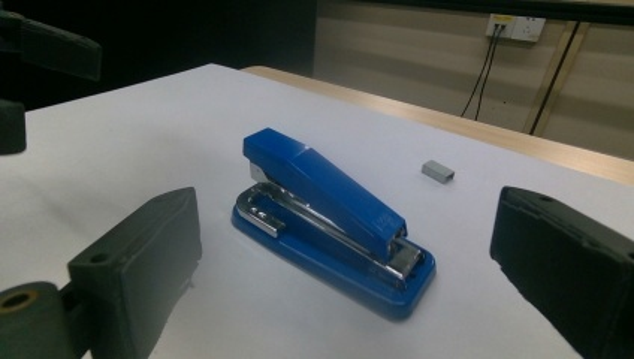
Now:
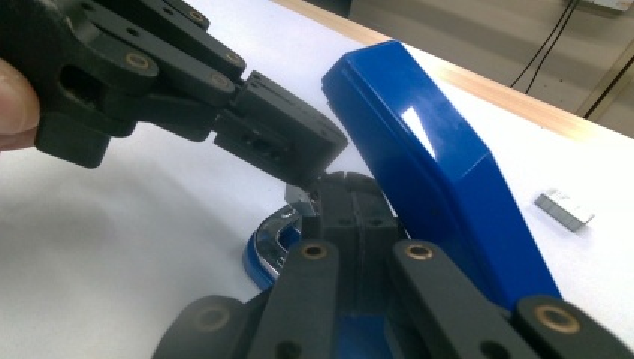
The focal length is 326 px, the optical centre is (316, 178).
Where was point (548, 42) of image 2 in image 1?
[483, 72]
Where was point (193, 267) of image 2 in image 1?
[200, 227]
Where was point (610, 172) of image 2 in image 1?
[477, 149]
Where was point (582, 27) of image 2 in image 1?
[508, 58]
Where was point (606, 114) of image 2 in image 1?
[548, 125]
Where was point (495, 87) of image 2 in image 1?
[414, 109]
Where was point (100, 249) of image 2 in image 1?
hidden
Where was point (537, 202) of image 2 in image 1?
[422, 170]
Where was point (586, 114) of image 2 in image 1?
[533, 127]
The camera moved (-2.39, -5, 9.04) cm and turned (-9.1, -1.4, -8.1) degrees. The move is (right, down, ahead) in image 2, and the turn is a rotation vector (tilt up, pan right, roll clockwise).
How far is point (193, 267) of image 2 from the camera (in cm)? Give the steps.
Same point in image 1: (200, 227)
Lens distortion: small
Corrected for the turn = (200, 227) rotated by (9.1, 1.4, 8.1) degrees = (208, 159)
Parallax in y = 159 - 267 = -108 px
Pixels from centre = 159 - 178 = -19 px
Depth = (focal length · move down - pixels from centre · move ahead) / parallax = (326 · (-5) - (-19) · 9.04) / (-108) = (-1630 - (-171.76)) / (-108) = -1458.24 / (-108) = 13.5 cm
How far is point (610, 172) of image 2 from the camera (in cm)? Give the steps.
Same point in image 1: (477, 149)
Lens distortion: small
Corrected for the turn = (477, 149) rotated by (9.1, 1.4, 8.1) degrees = (497, 120)
Parallax in x = 497 - 610 = -113 px
Pixels from centre = 497 - 316 = 181 px
Depth = (focal length · move right - pixels from centre · move ahead) / parallax = (326 · (-2.39) - 181 · 9.04) / (-113) = (-779.14 - 1636.24) / (-113) = -2415.38 / (-113) = 21.4 cm
